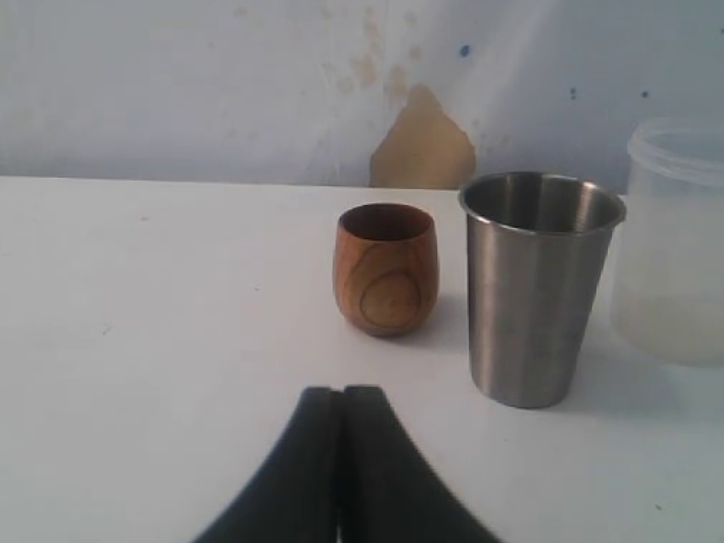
Please report the distance between the lens and the wooden cup @ column 386, row 268. Answer in a sentence. From the look of it, the wooden cup @ column 386, row 268 is 46.1 cm from the camera.
How far does pixel column 95, row 168 lie from the point of view of this shot? Answer in a sentence. Looking through the camera, pixel column 95, row 168 is about 80.4 cm away.
Where along the depth axis is pixel column 425, row 30, counting from the camera? Answer in a sentence. Seen from the camera, pixel column 425, row 30 lies at a depth of 70.3 cm.
Could you estimate how much farther pixel column 231, row 248 is from the camera than pixel column 241, row 464? Answer in a sentence. The extra depth of pixel column 231, row 248 over pixel column 241, row 464 is 24.0 cm.
